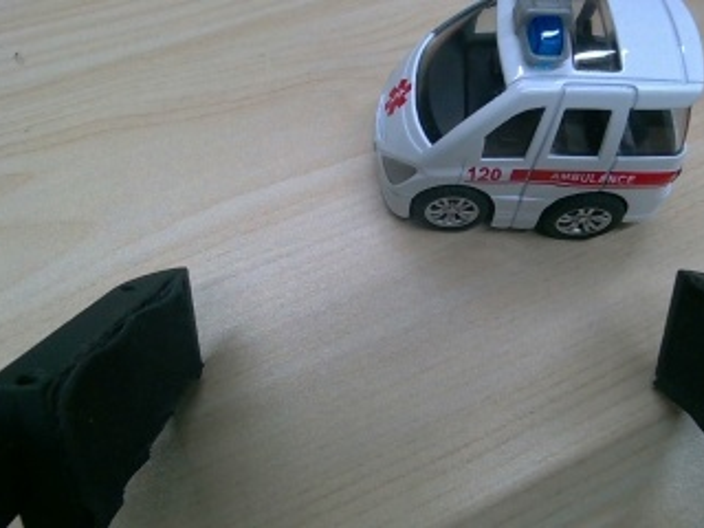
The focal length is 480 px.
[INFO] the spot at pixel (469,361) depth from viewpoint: 96 millimeters.
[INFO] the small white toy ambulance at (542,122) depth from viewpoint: 81 millimeters.
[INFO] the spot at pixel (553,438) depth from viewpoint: 88 millimeters.
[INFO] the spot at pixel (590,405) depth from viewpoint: 90 millimeters.
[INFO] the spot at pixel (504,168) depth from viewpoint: 89 millimeters.
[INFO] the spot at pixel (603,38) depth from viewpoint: 79 millimeters.
